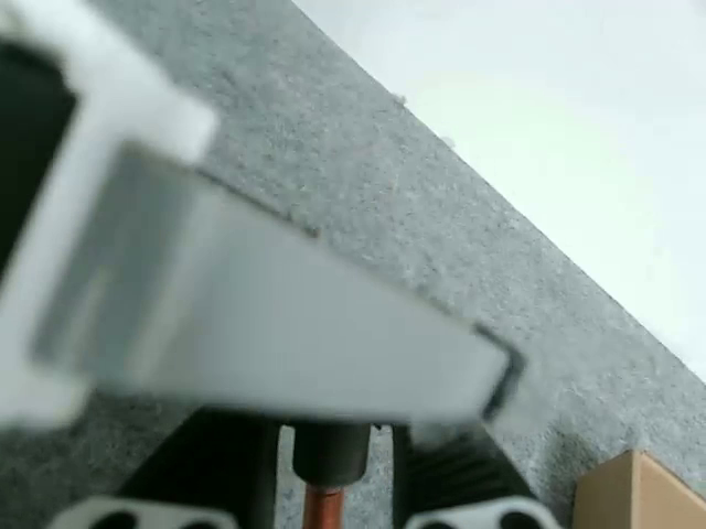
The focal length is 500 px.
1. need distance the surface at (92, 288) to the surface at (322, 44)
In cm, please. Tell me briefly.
The distance of the surface at (92, 288) from the surface at (322, 44) is about 47.0 centimetres.
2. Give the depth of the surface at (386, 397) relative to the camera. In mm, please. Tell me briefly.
In camera coordinates, the surface at (386, 397) has a depth of 66 millimetres.
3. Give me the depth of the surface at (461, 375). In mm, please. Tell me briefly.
The distance between the lens and the surface at (461, 375) is 74 millimetres.
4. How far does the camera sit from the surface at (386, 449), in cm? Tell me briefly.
Seen from the camera, the surface at (386, 449) lies at a depth of 22.1 centimetres.
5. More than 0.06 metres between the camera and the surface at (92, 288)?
No.
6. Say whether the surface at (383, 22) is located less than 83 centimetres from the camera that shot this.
Yes.
